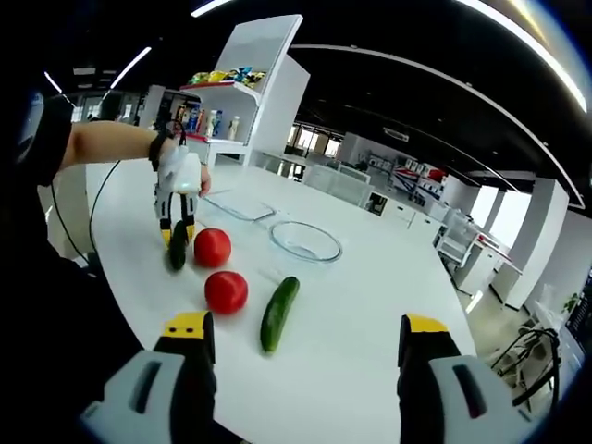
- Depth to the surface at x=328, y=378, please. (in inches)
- Around 7.8 inches.
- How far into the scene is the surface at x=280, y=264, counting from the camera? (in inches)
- Around 16.5 inches.
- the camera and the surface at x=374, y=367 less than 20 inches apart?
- Yes.
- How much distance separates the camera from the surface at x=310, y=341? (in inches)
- Around 10.0 inches.
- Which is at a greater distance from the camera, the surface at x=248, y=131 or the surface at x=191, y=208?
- The surface at x=248, y=131.
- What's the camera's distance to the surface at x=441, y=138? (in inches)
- Around 151.4 inches.
